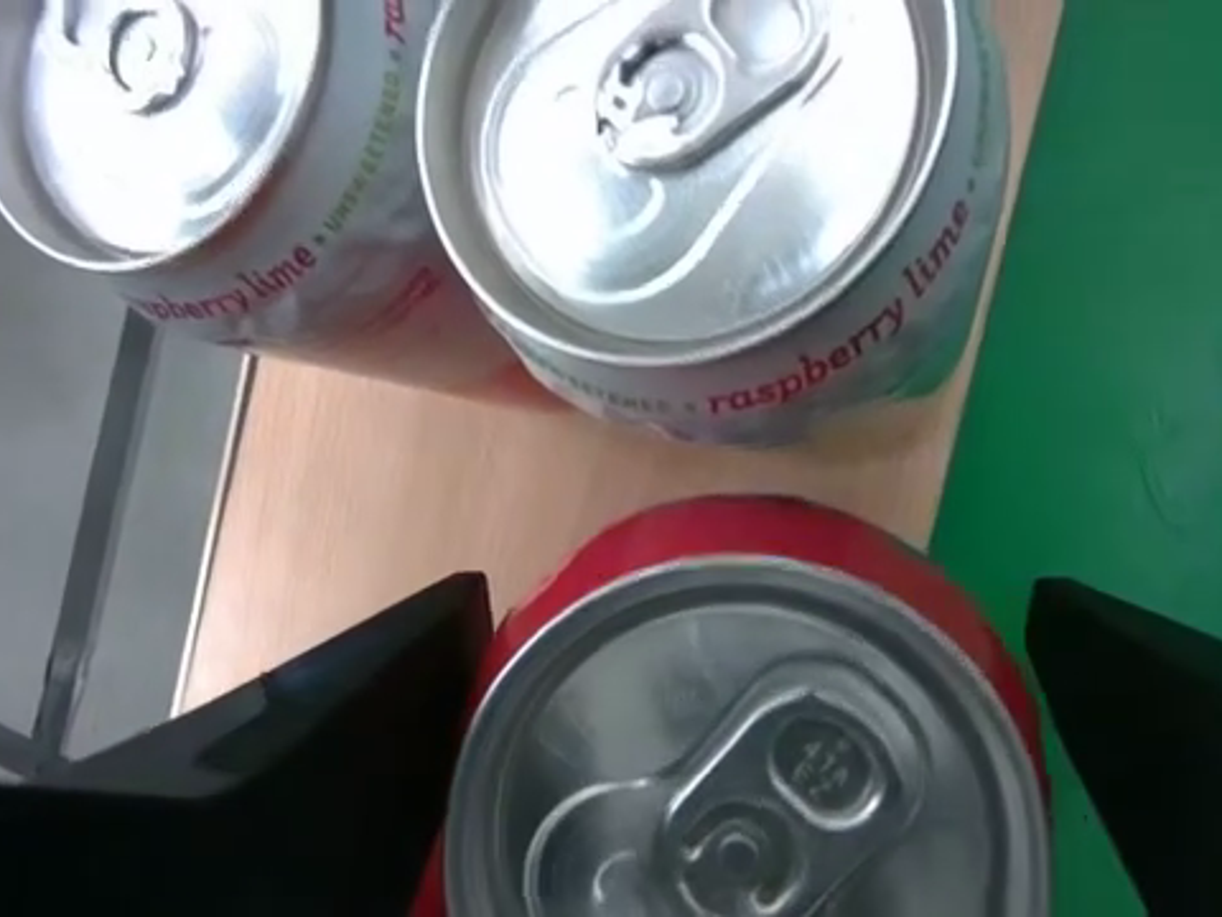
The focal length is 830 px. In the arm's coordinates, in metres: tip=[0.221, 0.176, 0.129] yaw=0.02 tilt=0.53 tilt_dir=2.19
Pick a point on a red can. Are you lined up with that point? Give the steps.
Red can: at (757, 737)
Going straight down, the gripper lands at: (763, 610)
Error right in the image ≈ 0.007 m
Error up in the image ≈ -0.009 m
Image right, in the arm's axes = (cos(yaw), sin(yaw)) = (cos(0.02), sin(0.02)) = (1.000, 0.020)
Image up, in the arm's axes = (-sin(yaw), cos(yaw)) = (-0.020, 1.000)
Move = error right × image right + error up × image up = 0.007 × (1.000, 0.020) + (-0.009) × (-0.020, 1.000) = (0.007, -0.009) m
New position = tip + move = (0.221, 0.176) + (0.007, -0.009) = (0.228, 0.167) m
Distance to move = √(0.007² + (-0.009)²) = 0.011 m
Lined up (within 0.02 m)? 0.011 < 0.02, so yes
